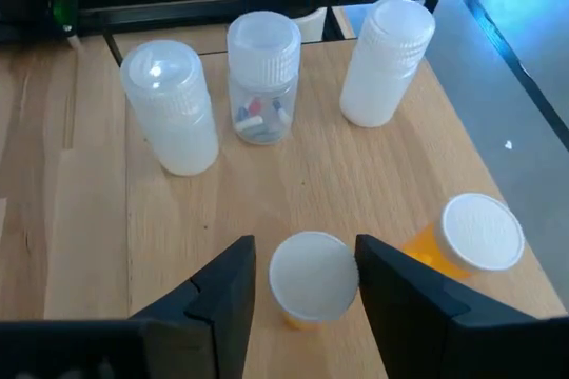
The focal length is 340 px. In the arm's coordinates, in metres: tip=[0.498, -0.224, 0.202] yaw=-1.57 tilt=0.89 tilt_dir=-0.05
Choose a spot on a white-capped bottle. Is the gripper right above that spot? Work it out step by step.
White-capped bottle: at (263, 33)
Going straight down, the gripper lands at: (311, 248)
Error right in the image ≈ -0.017 m
Error up in the image ≈ 0.090 m
Image right, in the arm's axes = (cos(yaw), sin(yaw)) = (cos(-1.57), sin(-1.57)) = (0.001, -1.000)
Image up, in the arm's axes = (-sin(yaw), cos(yaw)) = (1.000, 0.001)
Move = error right × image right + error up × image up = -0.017 × (0.001, -1.000) + 0.090 × (1.000, 0.001) = (0.090, 0.017) m
Goal = tip + move = (0.498, -0.224) + (0.090, 0.017) = (0.588, -0.207) m
Length of the move = √(0.090² + 0.017²) = 0.092 m
Lined up (within 0.02 m)? 0.092 ≥ 0.02, so no
